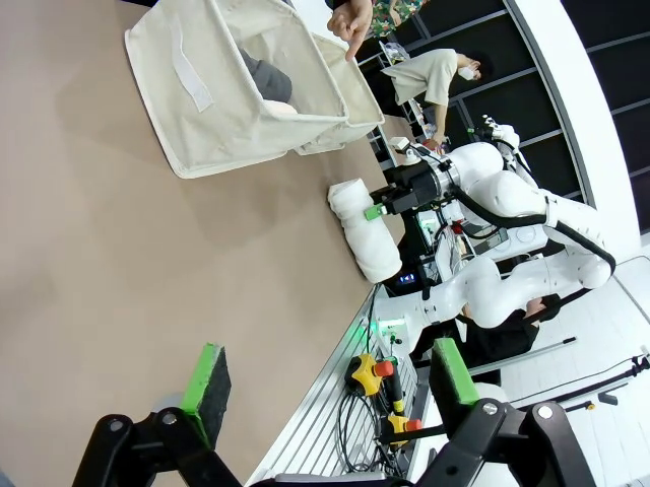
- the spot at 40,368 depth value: 196 millimeters
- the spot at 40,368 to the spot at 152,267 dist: 149 millimeters
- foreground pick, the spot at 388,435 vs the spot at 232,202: the spot at 232,202
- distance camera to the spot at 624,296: 3012 millimeters
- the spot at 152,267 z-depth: 322 millimeters
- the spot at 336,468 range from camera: 681 millimeters
